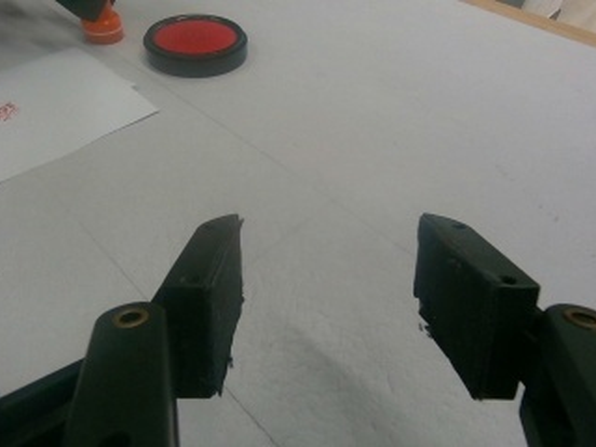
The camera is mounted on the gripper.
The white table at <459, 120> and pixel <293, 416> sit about 197 mm from each other.
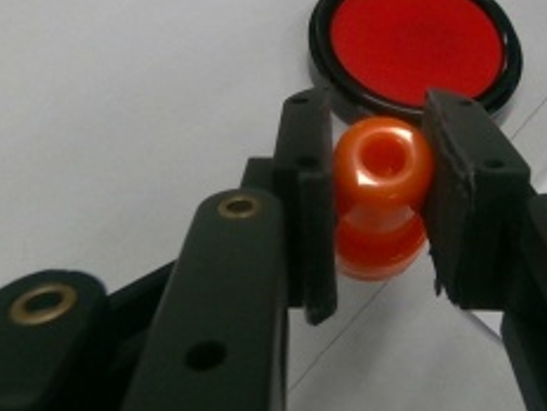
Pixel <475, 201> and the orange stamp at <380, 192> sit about 22 mm from each other.
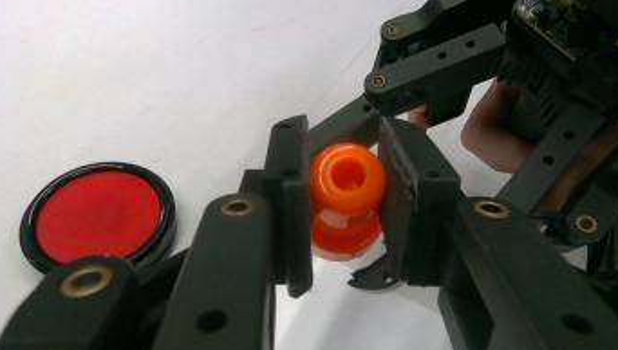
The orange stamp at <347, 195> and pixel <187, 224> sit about 132 mm from each other.
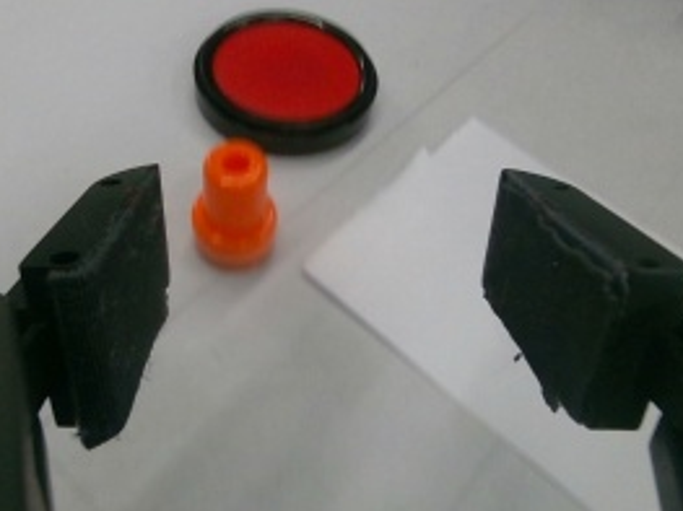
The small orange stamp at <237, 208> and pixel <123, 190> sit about 59 mm from each other.
